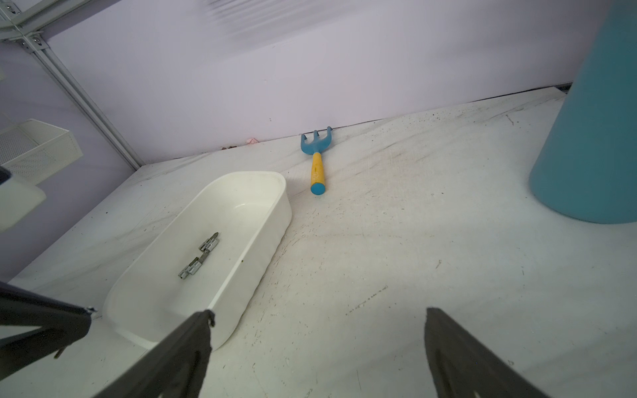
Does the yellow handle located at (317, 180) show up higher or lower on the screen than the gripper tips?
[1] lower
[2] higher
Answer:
[2] higher
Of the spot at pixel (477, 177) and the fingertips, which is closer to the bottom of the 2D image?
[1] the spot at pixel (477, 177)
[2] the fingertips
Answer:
[2] the fingertips
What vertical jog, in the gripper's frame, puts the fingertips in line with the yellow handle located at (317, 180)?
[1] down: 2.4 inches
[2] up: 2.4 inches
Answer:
[1] down: 2.4 inches
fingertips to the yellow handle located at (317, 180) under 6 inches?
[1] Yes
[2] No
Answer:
[2] No
